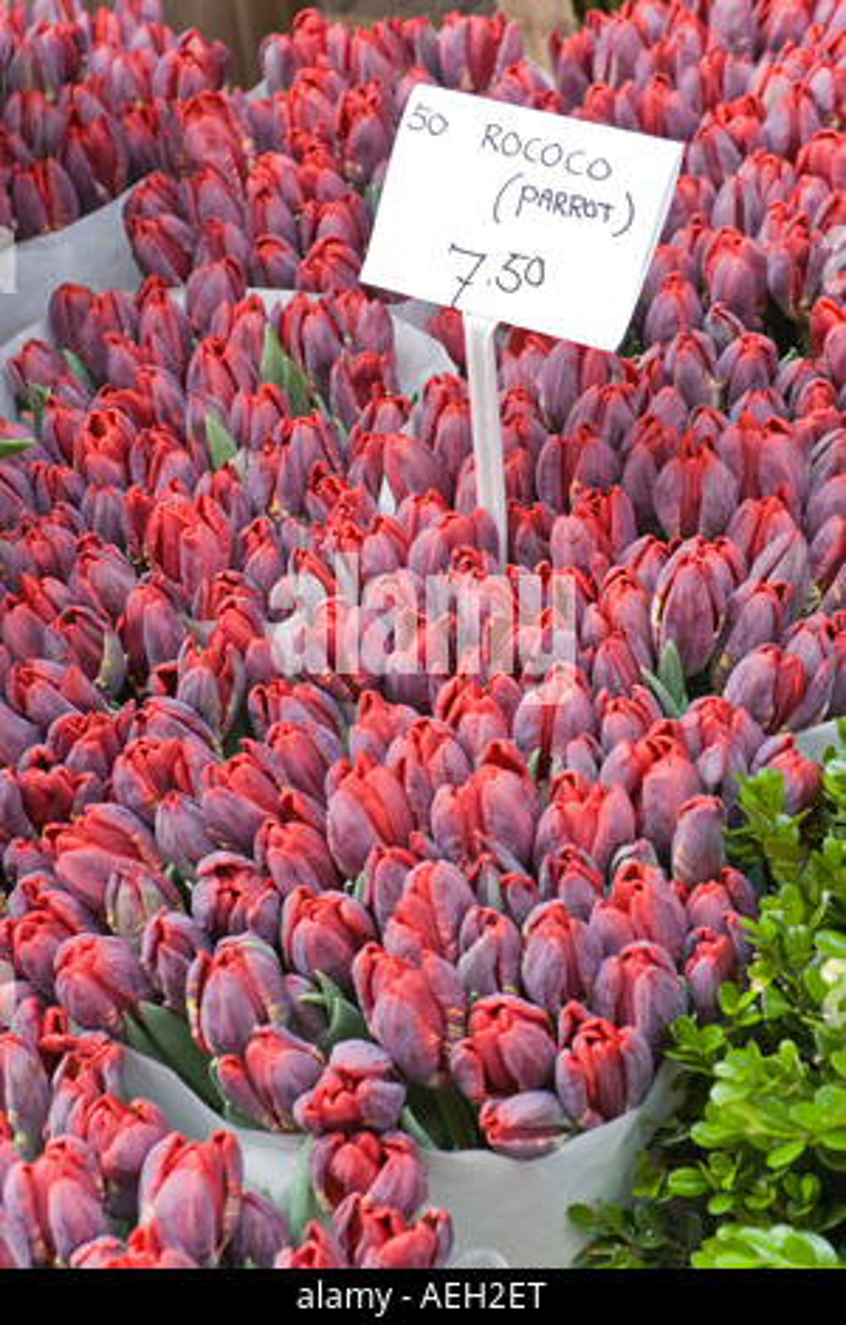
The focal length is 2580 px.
From this vantage point, how far off is the red tulip at (413,1007) (m)? Roughly is fine.
1.0 m
What is the Euclidean distance between the red tulip at (413,1007) and the price tag at (520,215) (m)? Roughly is fine.
0.4 m
Where along the depth axis is the price tag at (520,215), counting from the camera (m)? Roughly is fine.
1.2 m
depth from camera for the tulip at (193,1193)
Use m. Roughly is fine.
1.0 m
For this image, is the spot at (652,678) less than 3 m away from the camera? (yes/no)
Yes
If I'm looking through this camera, how far away is the spot at (119,548) (m)? Roughly is fine.
1.3 m
